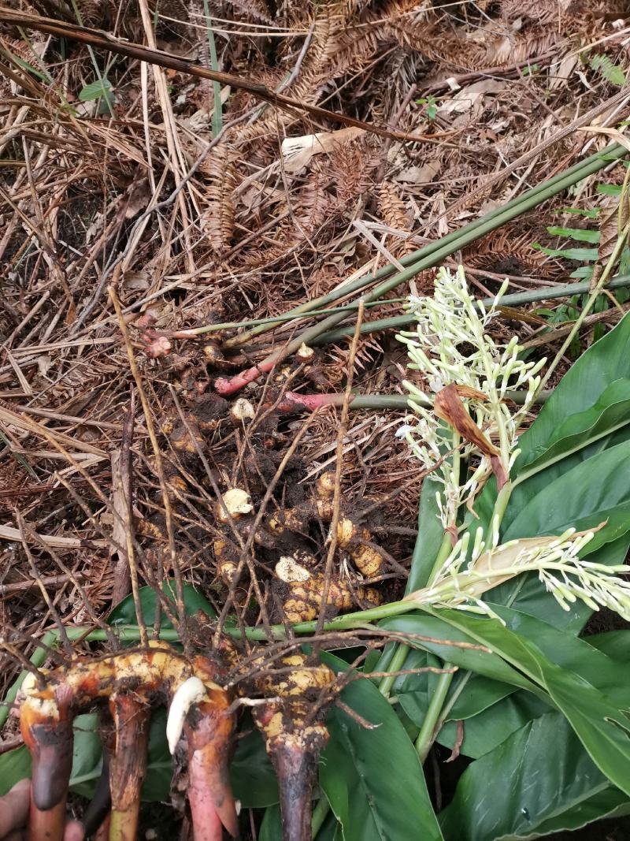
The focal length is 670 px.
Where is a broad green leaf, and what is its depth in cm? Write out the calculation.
Location: (426, 537)
Endpoints: (418, 589), (433, 478)
Apparent span = sqrt((433 - 418)^2 + (589 - 478)^2) = 112 px
Actual span: about 8.9 cm
Depth = focal length * actual span / apparent span = 670 * 8.9 / 112 = 53.2 cm
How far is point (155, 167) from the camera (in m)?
0.79
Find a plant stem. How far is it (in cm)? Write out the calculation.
Location: (433, 714)
Endpoints: (420, 760), (450, 664)
Apparent span = sqrt((450 - 420)^2 + (760 - 664)^2) = 101 px
Actual span: about 7.2 cm
Depth = focal length * actual span / apparent span = 670 * 7.2 / 101 = 47.8 cm
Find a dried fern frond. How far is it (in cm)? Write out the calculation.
Location: (219, 198)
Endpoints: (218, 253), (221, 143)
Apparent span = sqrt((221 - 218)^2 + (253 - 143)^2) = 110 px
Actual span: about 11.7 cm
Depth = focal length * actual span / apparent span = 670 * 11.7 / 110 = 71.3 cm
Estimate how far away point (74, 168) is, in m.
0.78
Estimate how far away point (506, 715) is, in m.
0.48
